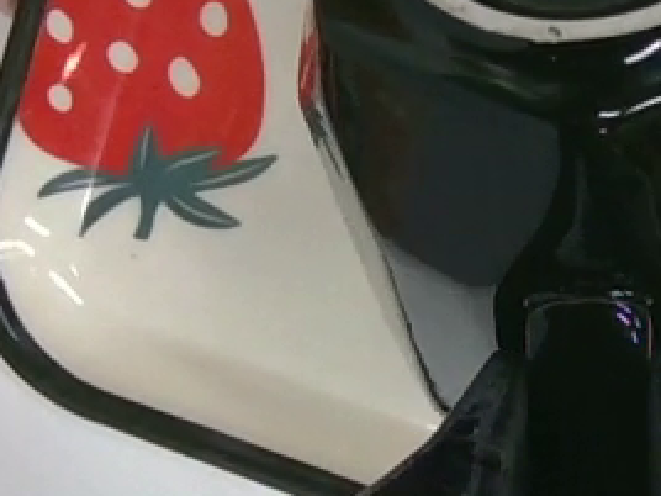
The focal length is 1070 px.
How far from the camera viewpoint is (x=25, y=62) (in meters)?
0.280

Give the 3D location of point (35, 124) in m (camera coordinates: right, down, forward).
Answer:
(-0.069, -0.030, 0.285)

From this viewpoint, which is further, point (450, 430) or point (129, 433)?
point (129, 433)

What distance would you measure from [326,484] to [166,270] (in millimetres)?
68

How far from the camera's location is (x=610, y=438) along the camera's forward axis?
12.2cm

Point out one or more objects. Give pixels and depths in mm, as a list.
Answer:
- black mug (573, 13): 107 mm

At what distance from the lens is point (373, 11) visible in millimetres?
114

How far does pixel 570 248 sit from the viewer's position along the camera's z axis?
0.121 metres

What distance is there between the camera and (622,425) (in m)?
0.122

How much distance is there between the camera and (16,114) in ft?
0.926

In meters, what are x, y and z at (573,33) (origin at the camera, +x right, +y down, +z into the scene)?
(0.024, -0.022, 0.105)

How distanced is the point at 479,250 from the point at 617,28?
3.3 centimetres

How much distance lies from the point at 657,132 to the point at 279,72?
173 mm

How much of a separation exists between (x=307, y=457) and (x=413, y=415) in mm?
28

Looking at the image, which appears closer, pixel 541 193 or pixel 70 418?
pixel 541 193

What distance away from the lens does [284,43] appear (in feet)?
0.893

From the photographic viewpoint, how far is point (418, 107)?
116mm

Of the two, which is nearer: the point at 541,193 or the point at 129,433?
the point at 541,193
